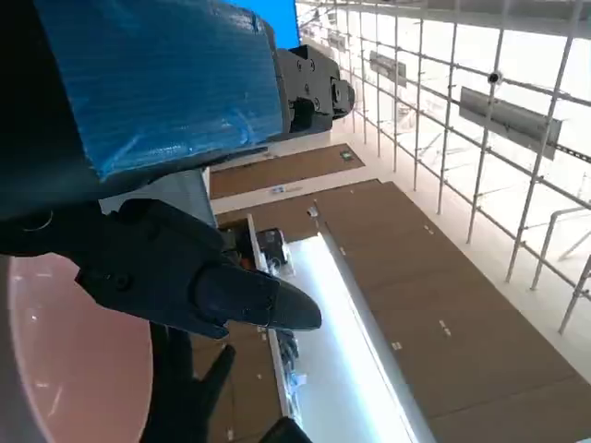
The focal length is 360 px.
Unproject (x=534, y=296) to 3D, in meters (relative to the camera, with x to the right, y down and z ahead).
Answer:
(1.797, 0.547, 2.687)

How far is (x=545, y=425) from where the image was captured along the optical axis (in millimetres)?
1858

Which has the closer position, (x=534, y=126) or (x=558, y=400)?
(x=558, y=400)

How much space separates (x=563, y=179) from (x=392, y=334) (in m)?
1.70

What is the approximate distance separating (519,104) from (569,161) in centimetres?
58.9

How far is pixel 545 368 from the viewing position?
2.10 meters

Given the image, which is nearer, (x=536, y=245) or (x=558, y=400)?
(x=558, y=400)

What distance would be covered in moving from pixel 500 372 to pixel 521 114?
1.94m

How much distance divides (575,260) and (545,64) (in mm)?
1438

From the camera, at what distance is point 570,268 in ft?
8.77

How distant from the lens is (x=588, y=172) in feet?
8.01

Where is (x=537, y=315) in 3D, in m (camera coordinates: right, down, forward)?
(1.741, 0.654, 2.562)

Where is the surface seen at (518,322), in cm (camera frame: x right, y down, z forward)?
(147.8, 65.2, 236.6)

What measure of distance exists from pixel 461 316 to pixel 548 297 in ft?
2.55

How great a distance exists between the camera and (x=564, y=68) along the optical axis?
2.42 meters

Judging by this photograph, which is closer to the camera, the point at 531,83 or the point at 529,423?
the point at 529,423

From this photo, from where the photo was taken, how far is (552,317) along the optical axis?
8.326 ft

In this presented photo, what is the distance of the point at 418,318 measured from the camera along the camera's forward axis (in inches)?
96.92

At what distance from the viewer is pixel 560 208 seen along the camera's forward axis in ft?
8.79

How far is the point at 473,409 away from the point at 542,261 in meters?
1.46

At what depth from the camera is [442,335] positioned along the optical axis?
2.34 meters
